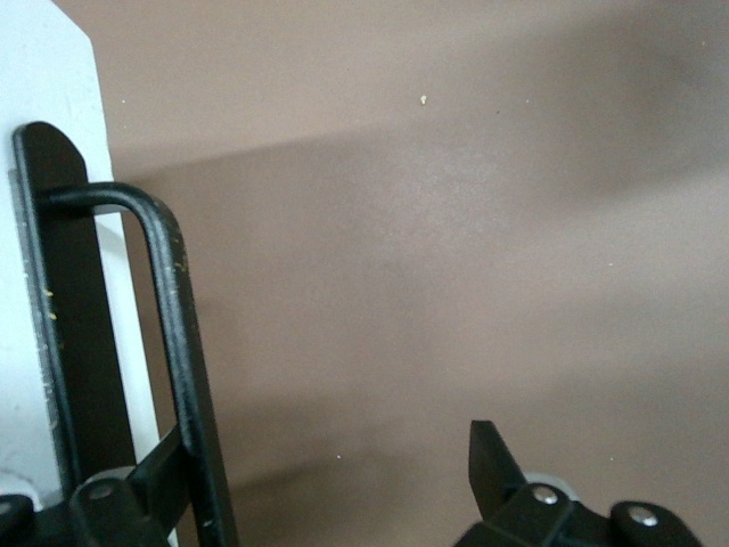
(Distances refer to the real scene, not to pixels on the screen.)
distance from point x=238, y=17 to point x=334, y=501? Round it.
32cm
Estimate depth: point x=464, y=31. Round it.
30cm
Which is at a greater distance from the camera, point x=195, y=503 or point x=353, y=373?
Point x=353, y=373
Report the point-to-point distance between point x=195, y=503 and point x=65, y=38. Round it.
17cm
